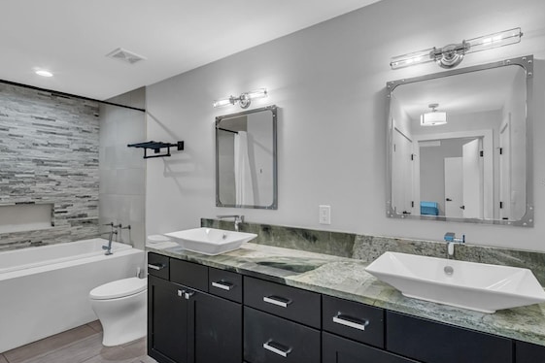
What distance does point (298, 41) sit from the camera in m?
2.22

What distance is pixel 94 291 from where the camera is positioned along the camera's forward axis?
2579 millimetres

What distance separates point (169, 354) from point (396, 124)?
2128 millimetres

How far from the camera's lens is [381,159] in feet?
6.18

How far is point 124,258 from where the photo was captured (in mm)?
3261

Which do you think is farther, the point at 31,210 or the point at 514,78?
the point at 31,210

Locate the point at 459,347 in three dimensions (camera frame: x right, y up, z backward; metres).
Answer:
(0.67, -0.60, -1.12)

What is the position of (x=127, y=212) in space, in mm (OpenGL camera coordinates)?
(-1723, -364, -3622)

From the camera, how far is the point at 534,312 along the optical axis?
117 cm

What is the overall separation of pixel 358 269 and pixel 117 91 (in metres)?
3.33

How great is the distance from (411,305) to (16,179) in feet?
13.0

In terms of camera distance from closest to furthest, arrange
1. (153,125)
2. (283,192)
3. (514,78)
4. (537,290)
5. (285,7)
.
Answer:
(537,290), (514,78), (285,7), (283,192), (153,125)

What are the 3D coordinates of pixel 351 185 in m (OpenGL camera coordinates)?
(0.50, -0.03, -1.99)

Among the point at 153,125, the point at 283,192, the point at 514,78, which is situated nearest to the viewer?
the point at 514,78

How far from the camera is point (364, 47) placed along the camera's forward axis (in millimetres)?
1946

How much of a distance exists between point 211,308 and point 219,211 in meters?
0.97

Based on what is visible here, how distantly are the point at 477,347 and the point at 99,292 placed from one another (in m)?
2.65

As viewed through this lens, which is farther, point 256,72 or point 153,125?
point 153,125

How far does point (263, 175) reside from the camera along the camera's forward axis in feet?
7.93

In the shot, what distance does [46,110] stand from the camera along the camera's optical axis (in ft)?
11.7

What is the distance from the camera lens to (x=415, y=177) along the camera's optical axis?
178 cm

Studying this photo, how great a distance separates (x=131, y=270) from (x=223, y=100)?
2.13 m
